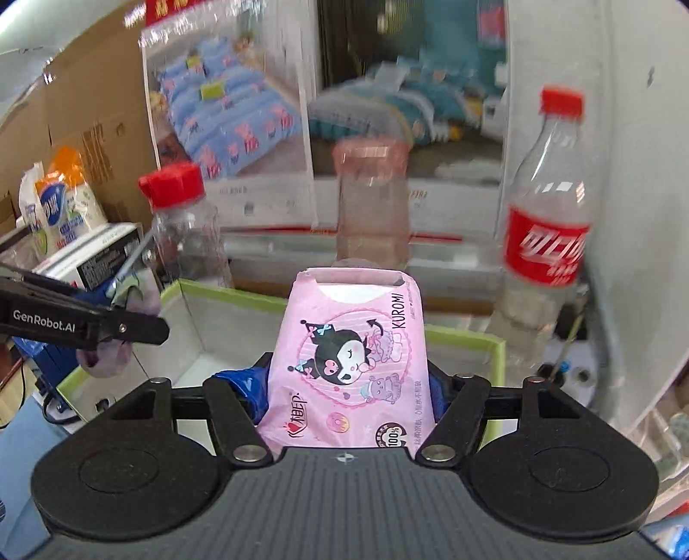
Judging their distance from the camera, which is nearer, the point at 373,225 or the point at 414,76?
the point at 373,225

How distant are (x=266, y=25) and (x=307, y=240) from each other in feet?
0.753

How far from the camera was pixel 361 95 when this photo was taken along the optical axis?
269mm

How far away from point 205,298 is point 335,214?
0.162 metres

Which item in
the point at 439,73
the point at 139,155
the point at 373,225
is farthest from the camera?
the point at 139,155

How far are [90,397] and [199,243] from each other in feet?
0.552

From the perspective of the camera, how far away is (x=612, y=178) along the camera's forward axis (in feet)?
0.758

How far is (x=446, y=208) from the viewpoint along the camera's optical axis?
315 mm

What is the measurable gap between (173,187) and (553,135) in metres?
0.286

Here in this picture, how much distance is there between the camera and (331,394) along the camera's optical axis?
103 mm

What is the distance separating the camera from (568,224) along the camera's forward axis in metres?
0.162

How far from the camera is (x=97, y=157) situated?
1.208 ft

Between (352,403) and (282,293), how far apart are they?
23.6cm

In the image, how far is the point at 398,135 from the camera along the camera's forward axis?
11.25 inches

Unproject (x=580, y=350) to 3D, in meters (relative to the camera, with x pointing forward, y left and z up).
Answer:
(0.270, -0.249, -0.074)

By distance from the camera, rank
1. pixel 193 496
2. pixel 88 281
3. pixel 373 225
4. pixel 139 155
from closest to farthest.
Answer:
pixel 193 496
pixel 373 225
pixel 88 281
pixel 139 155

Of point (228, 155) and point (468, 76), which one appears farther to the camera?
point (228, 155)

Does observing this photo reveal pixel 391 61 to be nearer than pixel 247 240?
Yes

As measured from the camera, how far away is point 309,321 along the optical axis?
0.122m

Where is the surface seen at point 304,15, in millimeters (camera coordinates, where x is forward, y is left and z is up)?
(229, 41, 256)

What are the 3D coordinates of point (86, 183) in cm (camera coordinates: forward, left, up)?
(36.5, 41.0, 15.3)

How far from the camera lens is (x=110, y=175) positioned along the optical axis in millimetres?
383

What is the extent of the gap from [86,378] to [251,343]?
0.148 metres
